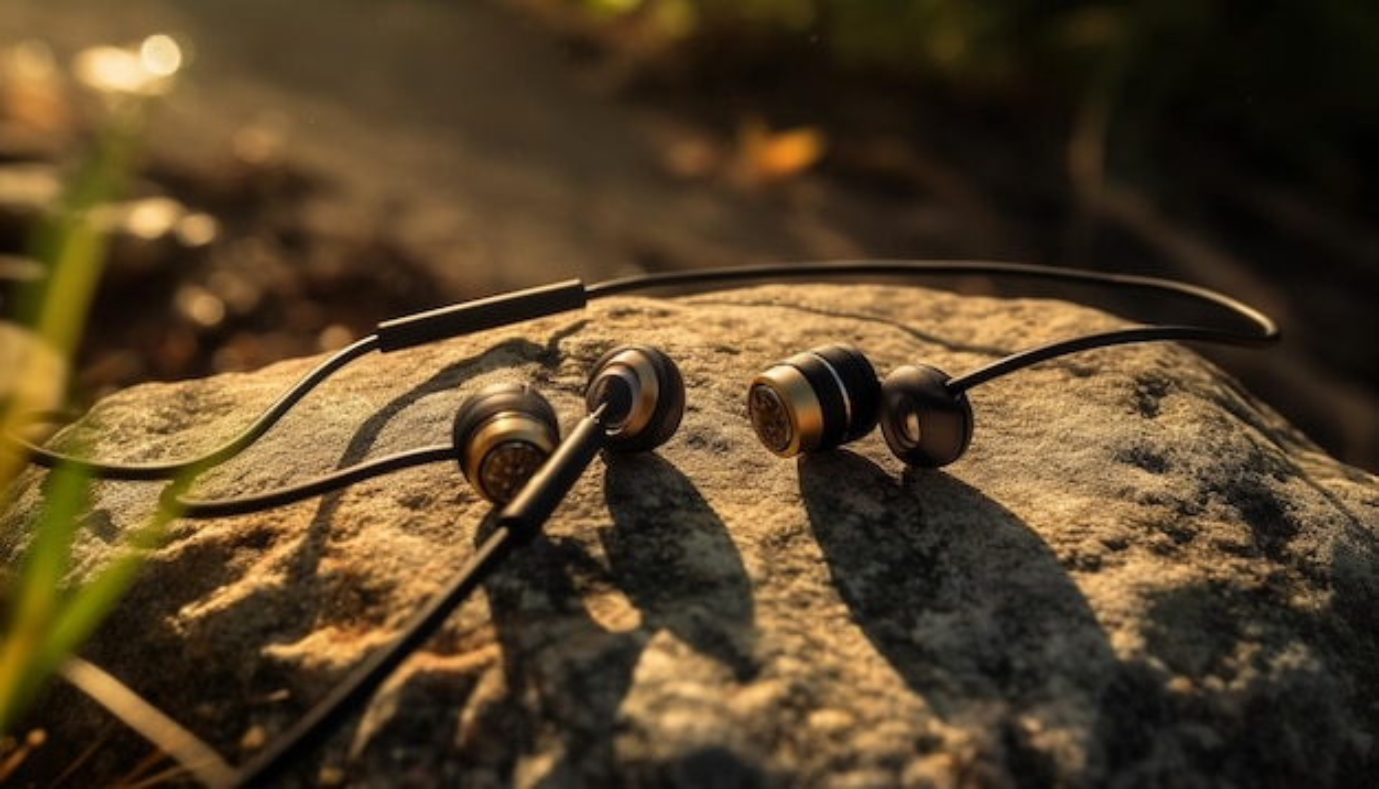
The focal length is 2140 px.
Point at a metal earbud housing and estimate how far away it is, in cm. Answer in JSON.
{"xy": [813, 400], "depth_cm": 27.0}
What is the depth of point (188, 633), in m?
0.264
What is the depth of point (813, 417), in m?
0.270
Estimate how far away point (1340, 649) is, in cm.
26.4
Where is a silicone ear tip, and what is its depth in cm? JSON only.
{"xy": [637, 397], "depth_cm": 27.0}
